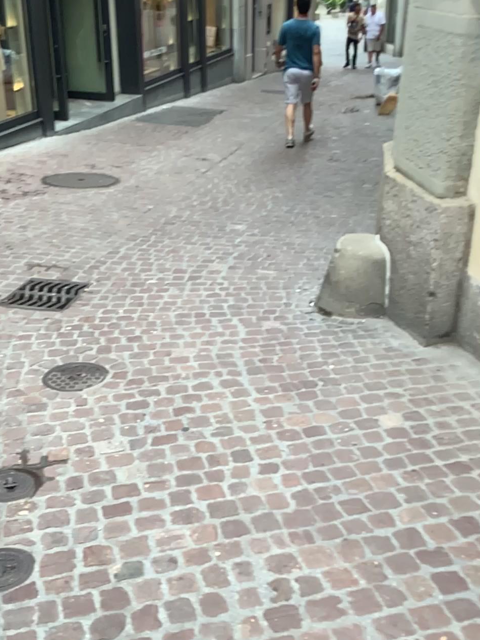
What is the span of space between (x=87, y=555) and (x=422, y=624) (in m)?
1.03

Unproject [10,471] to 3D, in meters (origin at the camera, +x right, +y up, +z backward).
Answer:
(-0.83, -0.55, -2.94)

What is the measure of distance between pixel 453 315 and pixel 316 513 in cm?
161

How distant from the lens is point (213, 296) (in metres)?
4.69

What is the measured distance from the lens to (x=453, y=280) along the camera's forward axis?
382cm

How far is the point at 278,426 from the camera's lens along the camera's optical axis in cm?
322

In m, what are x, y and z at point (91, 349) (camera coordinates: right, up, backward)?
(-0.73, -0.15, -3.99)

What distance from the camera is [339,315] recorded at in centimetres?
432

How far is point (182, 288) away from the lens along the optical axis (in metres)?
4.81

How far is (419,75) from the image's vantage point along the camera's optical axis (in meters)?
3.84

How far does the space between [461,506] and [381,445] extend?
46 centimetres

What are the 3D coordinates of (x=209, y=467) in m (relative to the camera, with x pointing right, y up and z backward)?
(-0.11, -0.54, -2.95)

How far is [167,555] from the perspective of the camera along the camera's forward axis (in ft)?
8.16

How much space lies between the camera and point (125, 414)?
334 cm

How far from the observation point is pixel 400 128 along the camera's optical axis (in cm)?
405
